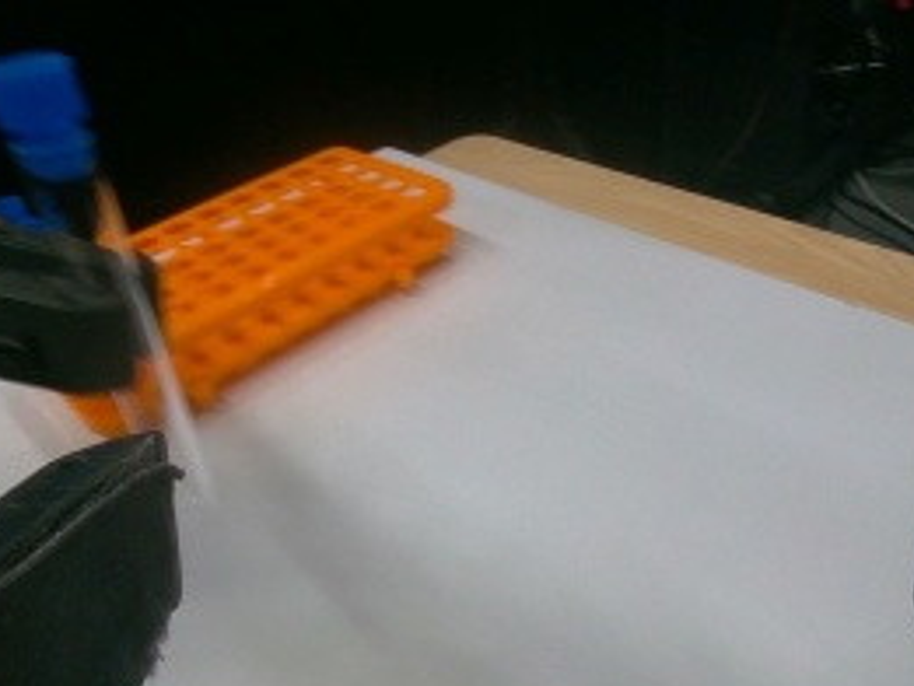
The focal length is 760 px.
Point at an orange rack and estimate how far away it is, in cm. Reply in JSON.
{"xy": [285, 253], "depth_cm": 41.5}
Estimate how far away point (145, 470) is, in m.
0.078
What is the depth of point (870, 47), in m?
1.640
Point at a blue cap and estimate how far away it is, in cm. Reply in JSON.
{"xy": [29, 82], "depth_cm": 13.5}
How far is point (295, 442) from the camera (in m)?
0.365
